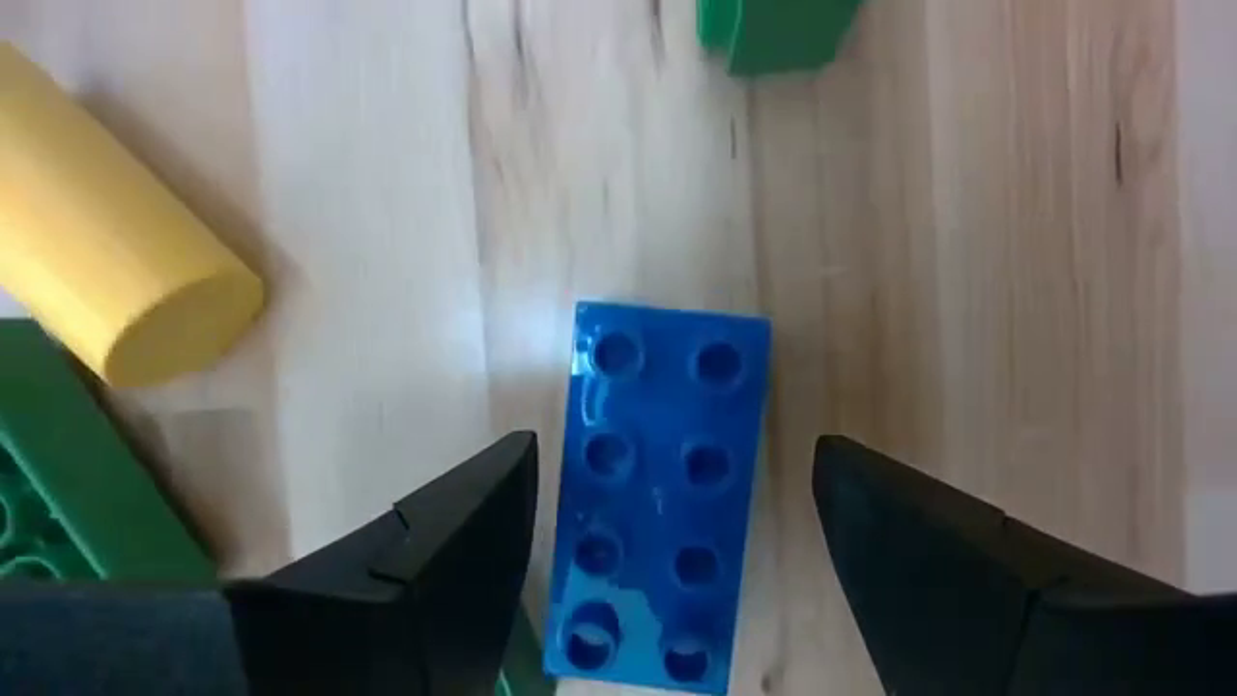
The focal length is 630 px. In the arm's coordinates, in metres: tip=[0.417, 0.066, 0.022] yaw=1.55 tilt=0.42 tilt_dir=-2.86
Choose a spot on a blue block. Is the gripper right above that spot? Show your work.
Blue block: at (658, 492)
Where the gripper would land: (681, 462)
Error right in the image: about -0.003 m
Error up in the image: about -0.003 m
Image right, in the arm's axes = (cos(yaw), sin(yaw)) = (cos(1.55), sin(1.55)) = (0.021, 1.000)
Image up, in the arm's axes = (-sin(yaw), cos(yaw)) = (-1.000, 0.021)
Move = error right * image right + error up * image up = -0.003 * (0.021, 1.000) + (-0.003) * (-1.000, 0.021) = (0.003, -0.003) m
New position = tip + move = (0.417, 0.066) + (0.003, -0.003) = (0.420, 0.063) m
Length of the move = sqrt(0.003^2 + (-0.003)^2) = 0.004 m
Lined up (within 0.02 m)? 0.004 < 0.02, so yes
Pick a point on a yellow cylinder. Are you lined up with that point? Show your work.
Yellow cylinder: at (126, 290)
Where the gripper would land: (681, 462)
Error right in the image: about -0.087 m
Error up in the image: about 0.029 m
Image right, in the arm's axes = (cos(yaw), sin(yaw)) = (cos(1.55), sin(1.55)) = (0.021, 1.000)
Image up, in the arm's axes = (-sin(yaw), cos(yaw)) = (-1.000, 0.021)
Move = error right * image right + error up * image up = -0.087 * (0.021, 1.000) + 0.029 * (-1.000, 0.021) = (-0.031, -0.086) m
New position = tip + move = (0.417, 0.066) + (-0.031, -0.086) = (0.386, -0.020) m
Length of the move = sqrt((-0.031)^2 + (-0.086)^2) = 0.091 m
Lined up (within 0.02 m)? 0.091 >= 0.02, so no
